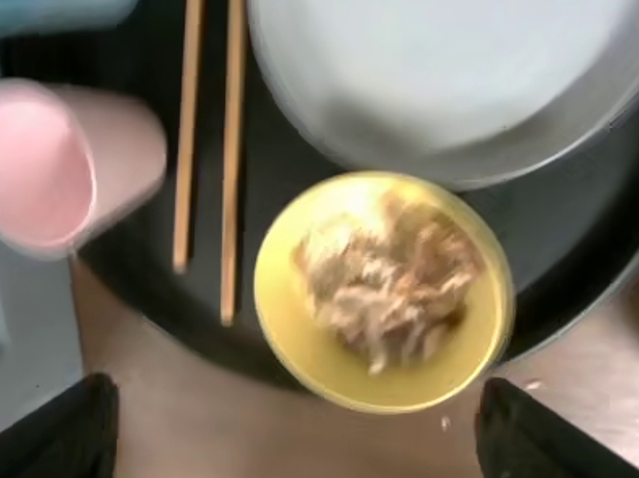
As the crow flies, the pink cup at (x=62, y=146) to the yellow bowl at (x=404, y=389) is 203 mm.
Edge to edge, the yellow bowl spans 113 mm.
